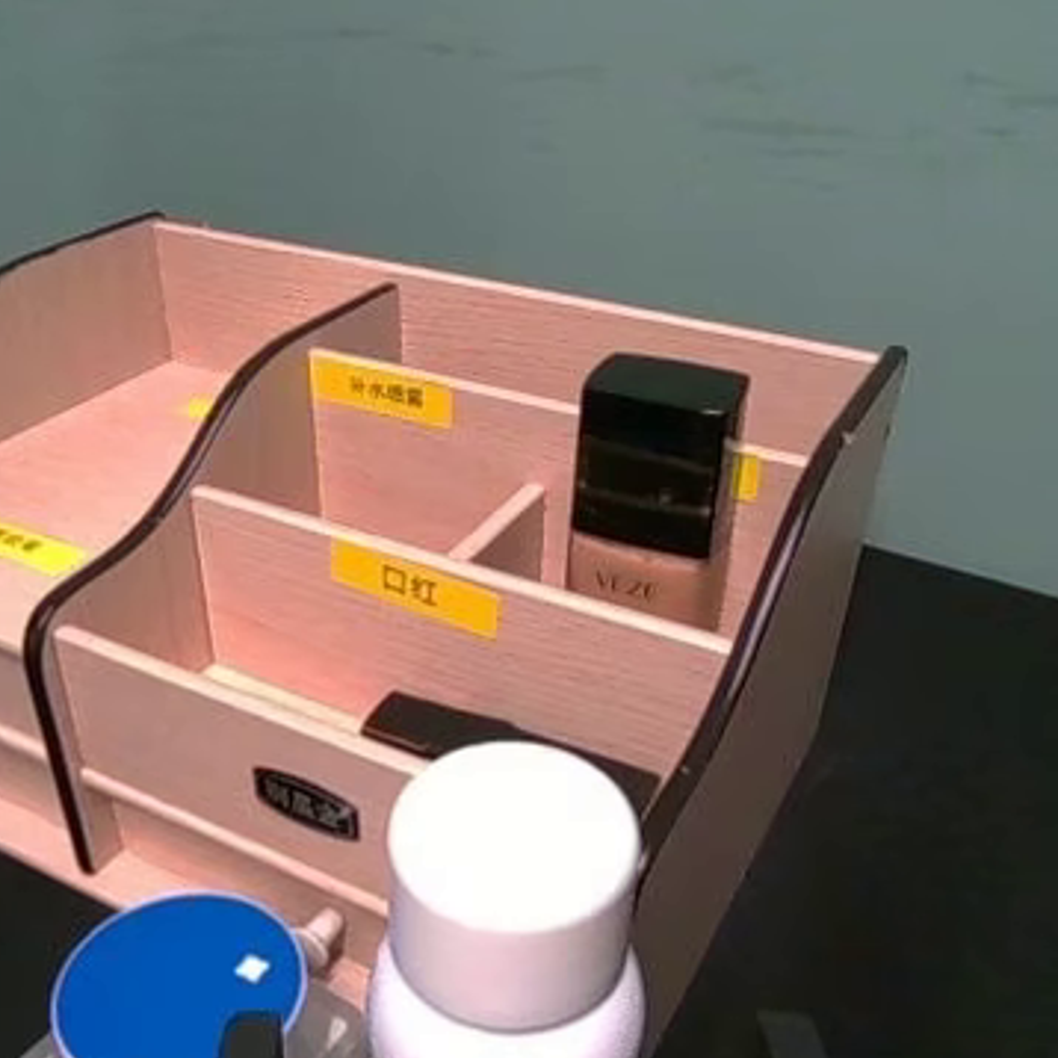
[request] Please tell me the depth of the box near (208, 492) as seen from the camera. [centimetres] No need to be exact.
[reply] 33
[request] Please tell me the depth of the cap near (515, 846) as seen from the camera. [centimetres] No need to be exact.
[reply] 16
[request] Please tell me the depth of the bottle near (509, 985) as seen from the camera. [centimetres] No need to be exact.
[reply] 15
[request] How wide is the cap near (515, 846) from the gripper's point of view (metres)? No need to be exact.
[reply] 0.03
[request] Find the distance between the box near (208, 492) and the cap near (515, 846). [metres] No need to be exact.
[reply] 0.20
